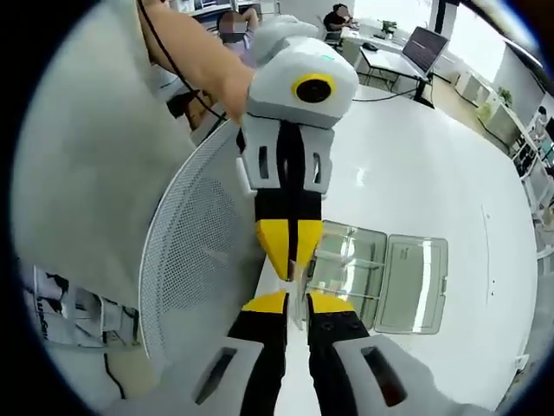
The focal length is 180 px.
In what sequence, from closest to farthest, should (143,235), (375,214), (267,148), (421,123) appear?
(267,148)
(143,235)
(375,214)
(421,123)

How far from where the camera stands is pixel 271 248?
122 millimetres

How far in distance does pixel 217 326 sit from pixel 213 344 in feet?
0.902

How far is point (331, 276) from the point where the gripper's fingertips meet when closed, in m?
0.187

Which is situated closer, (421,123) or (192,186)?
(192,186)

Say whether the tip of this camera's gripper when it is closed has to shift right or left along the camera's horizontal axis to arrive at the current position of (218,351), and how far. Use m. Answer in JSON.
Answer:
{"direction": "left", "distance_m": 0.038}

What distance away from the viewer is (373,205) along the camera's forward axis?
34.8 cm

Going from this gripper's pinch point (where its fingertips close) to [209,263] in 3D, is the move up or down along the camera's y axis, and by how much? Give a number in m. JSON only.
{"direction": "down", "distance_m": 0.029}

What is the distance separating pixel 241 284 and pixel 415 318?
1.009 ft

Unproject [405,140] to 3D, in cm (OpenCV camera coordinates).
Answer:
(33.2, -20.2, 42.7)

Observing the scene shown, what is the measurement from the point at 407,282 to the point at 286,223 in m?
0.247

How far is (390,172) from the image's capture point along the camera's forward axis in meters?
0.381

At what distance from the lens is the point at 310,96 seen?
103 mm

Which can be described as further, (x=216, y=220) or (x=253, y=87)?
(x=216, y=220)

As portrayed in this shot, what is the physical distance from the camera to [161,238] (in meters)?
0.194

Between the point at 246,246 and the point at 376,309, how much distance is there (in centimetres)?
24.4

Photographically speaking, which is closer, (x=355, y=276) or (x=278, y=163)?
(x=278, y=163)

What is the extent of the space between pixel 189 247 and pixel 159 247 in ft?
0.170

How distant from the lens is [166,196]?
204 mm

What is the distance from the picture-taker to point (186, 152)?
0.811ft

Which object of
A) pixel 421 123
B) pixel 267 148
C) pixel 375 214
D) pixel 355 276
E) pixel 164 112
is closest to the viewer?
pixel 267 148

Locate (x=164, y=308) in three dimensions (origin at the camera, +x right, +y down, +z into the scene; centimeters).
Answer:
(-16.9, 13.1, 17.3)

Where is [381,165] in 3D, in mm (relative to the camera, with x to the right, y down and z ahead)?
(215, -107, 390)

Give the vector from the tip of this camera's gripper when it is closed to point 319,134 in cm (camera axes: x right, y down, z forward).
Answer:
(1.3, -12.1, 1.9)

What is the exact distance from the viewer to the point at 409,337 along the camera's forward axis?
227 mm

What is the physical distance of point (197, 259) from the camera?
0.249m

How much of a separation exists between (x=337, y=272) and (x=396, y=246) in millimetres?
114
